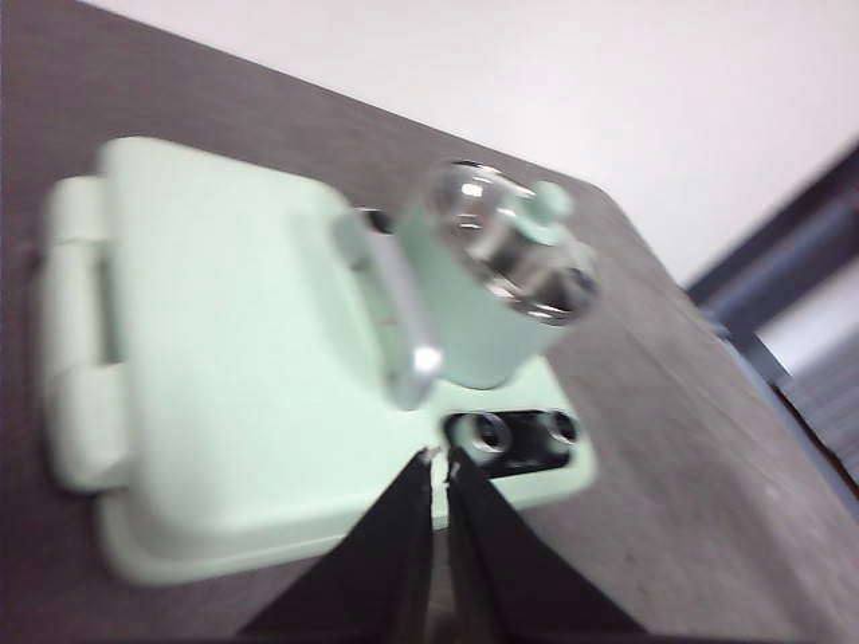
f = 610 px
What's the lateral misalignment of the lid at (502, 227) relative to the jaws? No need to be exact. 44 millimeters right
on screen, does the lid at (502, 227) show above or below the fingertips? above
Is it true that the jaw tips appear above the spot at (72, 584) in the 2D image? yes
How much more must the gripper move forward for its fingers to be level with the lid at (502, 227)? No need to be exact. 323 millimeters
